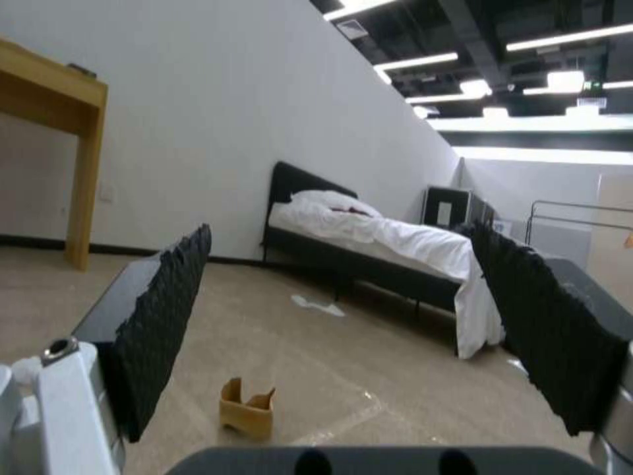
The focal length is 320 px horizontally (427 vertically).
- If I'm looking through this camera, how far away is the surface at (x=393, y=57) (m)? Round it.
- 7.03 m from the camera.
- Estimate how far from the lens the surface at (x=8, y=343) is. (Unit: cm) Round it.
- 94 cm from the camera.
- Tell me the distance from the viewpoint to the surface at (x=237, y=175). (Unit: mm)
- It's roughly 2881 mm from the lens.
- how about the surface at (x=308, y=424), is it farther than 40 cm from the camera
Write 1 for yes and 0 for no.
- 1
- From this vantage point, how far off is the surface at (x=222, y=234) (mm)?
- It's 2814 mm away.
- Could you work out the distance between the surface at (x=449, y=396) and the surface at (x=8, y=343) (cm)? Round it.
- That's roughly 152 cm.
